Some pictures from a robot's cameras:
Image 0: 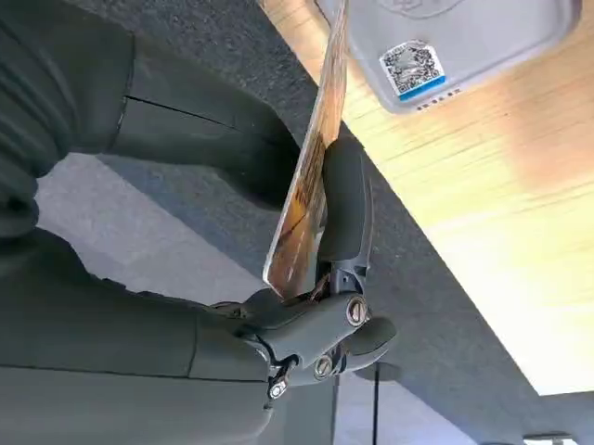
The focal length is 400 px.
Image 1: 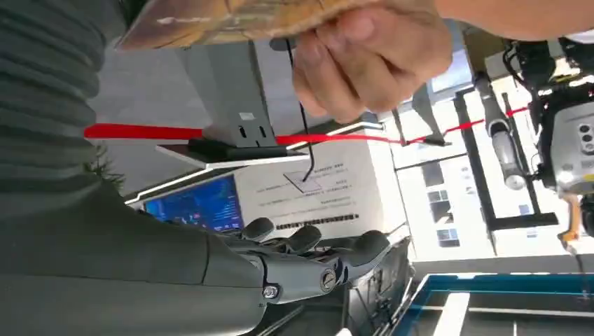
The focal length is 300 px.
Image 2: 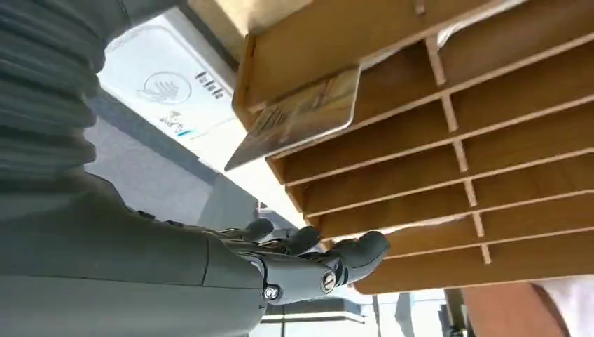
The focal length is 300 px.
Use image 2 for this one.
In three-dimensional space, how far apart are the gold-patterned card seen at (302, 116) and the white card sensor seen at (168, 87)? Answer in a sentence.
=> The gold-patterned card seen at (302, 116) and the white card sensor seen at (168, 87) are 12.4cm apart.
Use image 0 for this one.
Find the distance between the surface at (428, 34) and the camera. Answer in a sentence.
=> Relative to the camera, the surface at (428, 34) sits at a depth of 16.2cm.
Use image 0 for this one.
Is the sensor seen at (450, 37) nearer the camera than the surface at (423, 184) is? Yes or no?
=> Yes.
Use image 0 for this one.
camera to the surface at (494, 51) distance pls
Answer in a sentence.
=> Along the camera's viewing axis, the surface at (494, 51) is 16.4cm out.
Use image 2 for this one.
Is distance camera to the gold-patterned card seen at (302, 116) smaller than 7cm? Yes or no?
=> No.
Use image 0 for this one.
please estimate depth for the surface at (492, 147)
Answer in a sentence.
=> The range from the camera to the surface at (492, 147) is 23.3cm.
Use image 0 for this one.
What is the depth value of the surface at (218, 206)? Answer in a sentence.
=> The surface at (218, 206) appears at a camera distance of 151.7cm.
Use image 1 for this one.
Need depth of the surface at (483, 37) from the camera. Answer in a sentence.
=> In camera coordinates, the surface at (483, 37) has a depth of 200.4cm.
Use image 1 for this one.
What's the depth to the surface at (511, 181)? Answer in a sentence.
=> From the lens, the surface at (511, 181) is about 147.6cm away.
